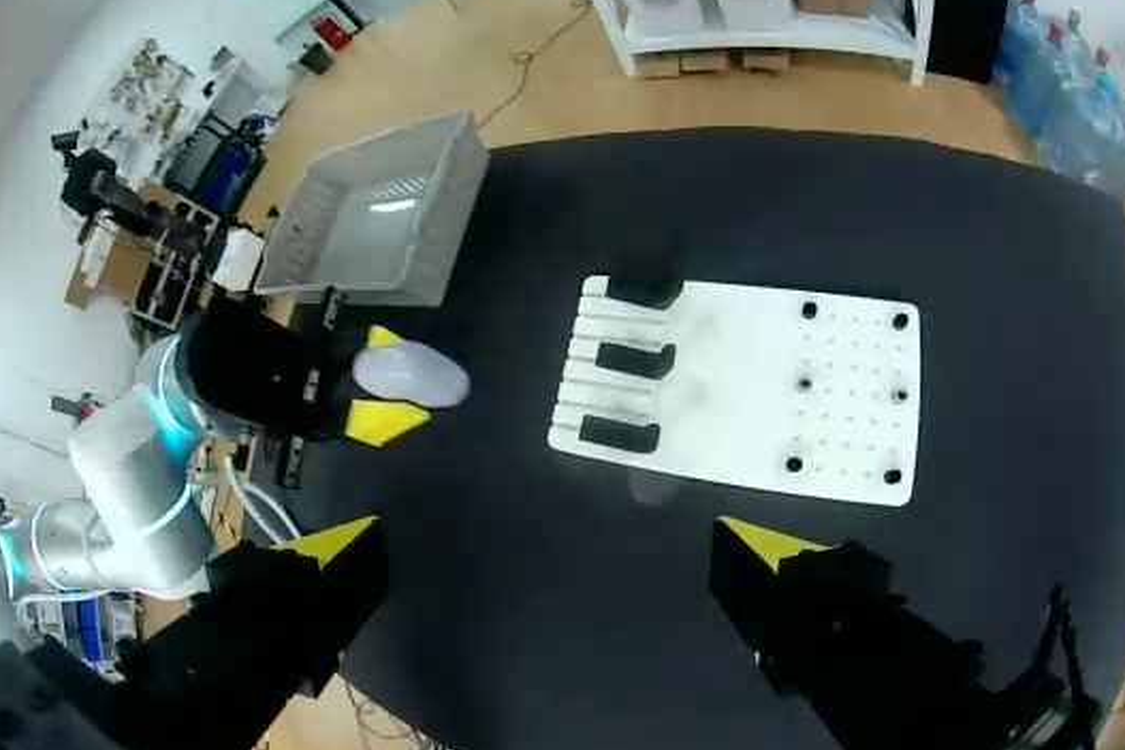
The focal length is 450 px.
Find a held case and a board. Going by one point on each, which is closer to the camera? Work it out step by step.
Held case: at (415, 372), depth ≈ 20.3 cm
Board: at (763, 404), depth ≈ 31.5 cm
Compare the depths: 20.3 < 31.5
Closer to the camera: held case
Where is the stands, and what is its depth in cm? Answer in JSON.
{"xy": [632, 360], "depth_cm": 34.6}
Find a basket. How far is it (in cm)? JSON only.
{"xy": [370, 212], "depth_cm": 59.1}
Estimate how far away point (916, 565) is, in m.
0.234
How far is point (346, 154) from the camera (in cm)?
56.8
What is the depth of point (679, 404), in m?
0.341
